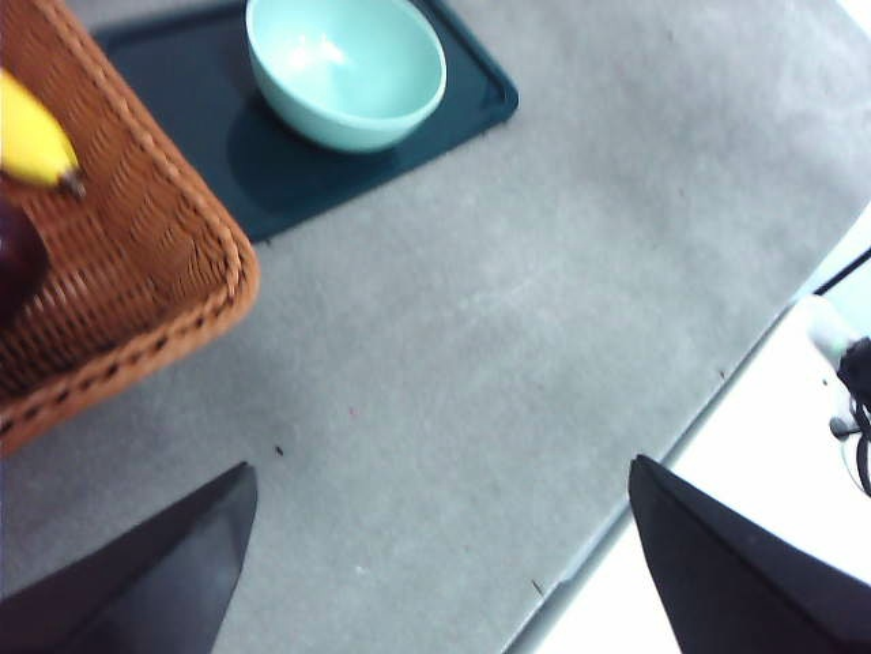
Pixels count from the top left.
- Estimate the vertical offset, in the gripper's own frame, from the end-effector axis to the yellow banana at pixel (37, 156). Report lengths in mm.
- 45 millimeters up
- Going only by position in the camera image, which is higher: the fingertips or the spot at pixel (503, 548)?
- the fingertips
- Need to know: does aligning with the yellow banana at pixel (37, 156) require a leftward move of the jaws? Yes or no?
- yes
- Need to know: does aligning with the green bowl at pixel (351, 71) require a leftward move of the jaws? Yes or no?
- yes
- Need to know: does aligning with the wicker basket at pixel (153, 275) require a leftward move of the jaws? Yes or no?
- yes
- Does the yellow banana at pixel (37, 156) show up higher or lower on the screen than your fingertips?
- higher
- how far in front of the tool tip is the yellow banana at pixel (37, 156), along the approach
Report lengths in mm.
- 187 millimeters
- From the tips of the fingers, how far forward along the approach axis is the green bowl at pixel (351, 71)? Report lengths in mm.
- 359 millimeters
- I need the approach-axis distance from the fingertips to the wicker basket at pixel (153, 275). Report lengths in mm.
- 201 millimeters
